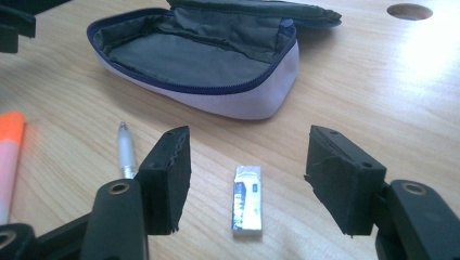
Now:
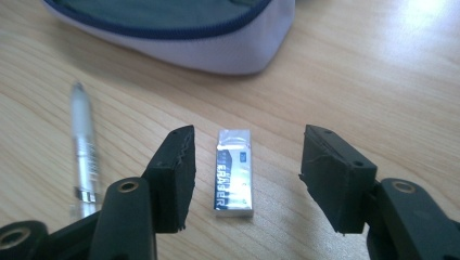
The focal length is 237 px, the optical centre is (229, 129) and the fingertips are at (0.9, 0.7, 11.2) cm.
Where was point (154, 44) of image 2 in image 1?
[185, 95]
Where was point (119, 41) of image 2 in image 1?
[155, 90]
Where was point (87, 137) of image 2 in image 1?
[131, 167]
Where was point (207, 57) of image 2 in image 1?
[228, 107]
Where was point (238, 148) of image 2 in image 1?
[251, 181]
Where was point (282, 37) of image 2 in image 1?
[288, 89]
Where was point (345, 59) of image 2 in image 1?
[341, 107]
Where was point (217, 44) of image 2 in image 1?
[236, 98]
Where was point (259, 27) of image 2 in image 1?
[269, 84]
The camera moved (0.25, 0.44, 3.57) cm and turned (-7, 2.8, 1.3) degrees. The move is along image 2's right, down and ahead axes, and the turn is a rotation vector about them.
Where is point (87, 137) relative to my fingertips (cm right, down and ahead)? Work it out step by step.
Match in image 1: (131, 167)
Lens distortion: small
With the camera's turn undone = (131, 167) rotated by (7, -2.8, -1.3) degrees = (119, 141)
Parallax in x = 119 - 87 = 32 px
Pixels from centre = 119 - 229 = -110 px
Depth = (focal length * move right - pixels from centre * move ahead) / parallax = (237 * 0.25 - (-110) * 3.57) / 32 = (59.25 - (-392.7)) / 32 = 451.95 / 32 = 14.1 cm
Right of the camera = (x - centre x) * depth / focal length = (87 - 229) * 14.1 / 237 = -8.4 cm
Down from the camera = (y - centre y) * depth / focal length = (137 - 129) * 14.1 / 237 = 0.5 cm
Offset = (right, down, depth) - fingertips = (-8.4, 0.5, 14.1) - (0.9, 0.7, 11.2) = (-9.3, -0.2, 2.9) cm
Between the fingers? no
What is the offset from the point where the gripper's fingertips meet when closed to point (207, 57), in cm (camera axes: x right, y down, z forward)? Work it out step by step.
Match in image 1: (228, 107)
Lens distortion: small
With the camera's turn undone = (228, 107) rotated by (7, -2.8, -1.3) degrees = (215, 77)
Parallax in y = 77 - 57 = 20 px
Pixels from centre = 77 - 129 = -52 px
Depth = (focal length * move down - pixels from centre * move ahead) / parallax = (237 * 0.44 - (-52) * 3.57) / 20 = (104.28 - (-185.64)) / 20 = 289.92 / 20 = 14.5 cm
Right of the camera = (x - centre x) * depth / focal length = (207 - 229) * 14.5 / 237 = -1.3 cm
Down from the camera = (y - centre y) * depth / focal length = (57 - 129) * 14.5 / 237 = -4.4 cm
Offset = (right, down, depth) - fingertips = (-1.3, -4.4, 14.5) - (0.9, 0.7, 11.2) = (-2.2, -5.1, 3.3) cm
Between the fingers? no
